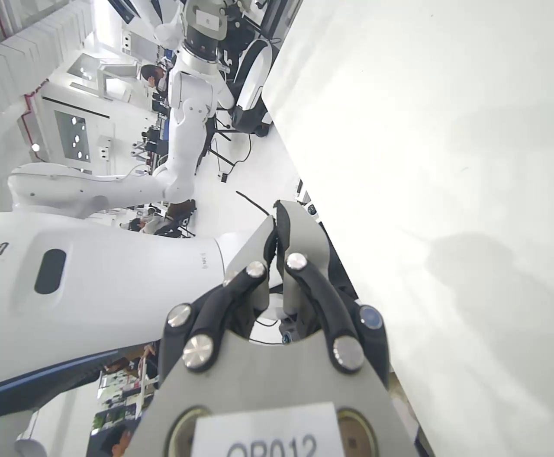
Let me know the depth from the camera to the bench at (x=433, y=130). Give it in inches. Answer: About 8.7 in from the camera.
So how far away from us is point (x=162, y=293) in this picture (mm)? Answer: Point (x=162, y=293) sits about 358 mm away.
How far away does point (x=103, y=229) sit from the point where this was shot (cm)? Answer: The depth is 37.4 cm.
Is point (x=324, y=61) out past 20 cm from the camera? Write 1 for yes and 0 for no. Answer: 1
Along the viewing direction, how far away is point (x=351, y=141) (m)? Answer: Roughly 0.309 m from the viewpoint.
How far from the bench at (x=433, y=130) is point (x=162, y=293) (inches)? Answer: 18.9 in
